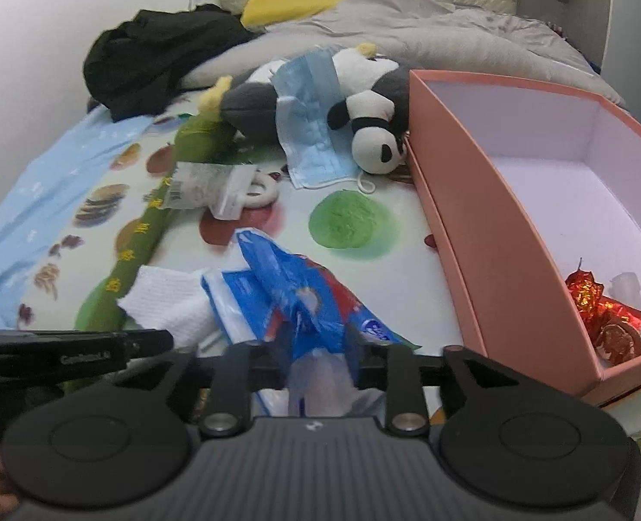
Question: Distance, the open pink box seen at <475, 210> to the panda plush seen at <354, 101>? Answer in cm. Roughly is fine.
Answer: 23 cm

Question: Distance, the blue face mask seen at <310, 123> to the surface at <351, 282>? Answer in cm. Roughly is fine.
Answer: 22 cm

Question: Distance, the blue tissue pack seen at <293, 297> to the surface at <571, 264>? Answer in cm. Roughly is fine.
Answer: 28 cm

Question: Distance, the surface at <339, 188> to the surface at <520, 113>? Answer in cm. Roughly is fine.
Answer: 26 cm

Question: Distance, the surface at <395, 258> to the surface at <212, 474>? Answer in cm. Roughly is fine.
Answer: 26 cm

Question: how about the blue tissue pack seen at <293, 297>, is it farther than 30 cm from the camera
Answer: no

